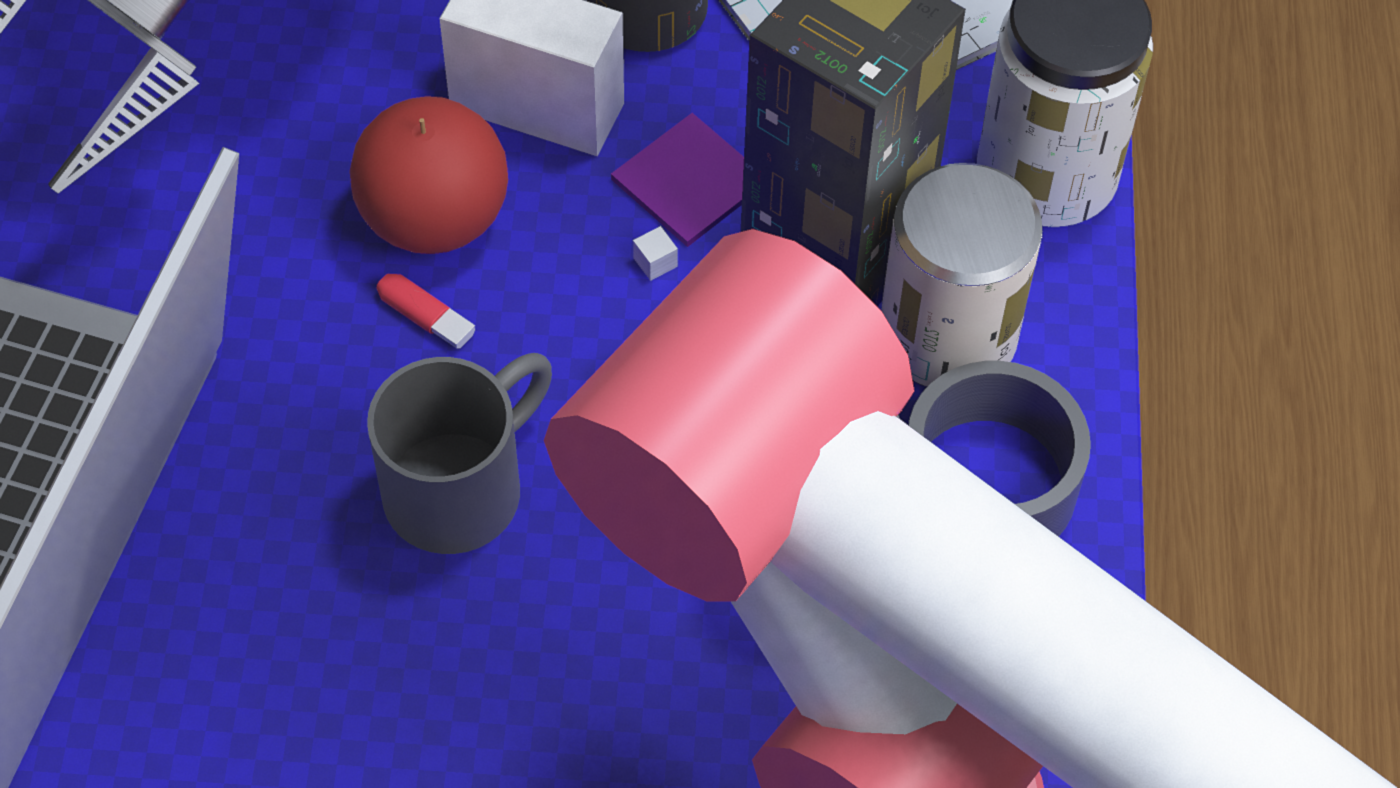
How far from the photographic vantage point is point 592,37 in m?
1.361

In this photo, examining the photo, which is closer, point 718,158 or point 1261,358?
point 718,158

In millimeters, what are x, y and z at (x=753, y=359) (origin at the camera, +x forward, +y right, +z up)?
(974, 20, 13)

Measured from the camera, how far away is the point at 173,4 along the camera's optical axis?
50.81 inches

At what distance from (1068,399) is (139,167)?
0.529 meters

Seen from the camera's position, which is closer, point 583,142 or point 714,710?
point 714,710

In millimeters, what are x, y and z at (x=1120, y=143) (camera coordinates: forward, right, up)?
(1348, 223, 133)

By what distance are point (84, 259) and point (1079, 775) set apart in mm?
648

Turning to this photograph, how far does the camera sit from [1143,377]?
2108 millimetres

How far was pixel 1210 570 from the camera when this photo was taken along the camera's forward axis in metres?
2.017

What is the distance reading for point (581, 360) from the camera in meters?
1.353

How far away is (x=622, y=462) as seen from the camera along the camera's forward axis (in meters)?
0.976

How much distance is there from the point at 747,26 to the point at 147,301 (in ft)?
1.485

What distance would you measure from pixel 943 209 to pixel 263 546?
384 millimetres

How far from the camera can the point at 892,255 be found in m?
1.287

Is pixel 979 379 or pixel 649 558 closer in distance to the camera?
pixel 649 558

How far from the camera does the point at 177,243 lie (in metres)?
1.155

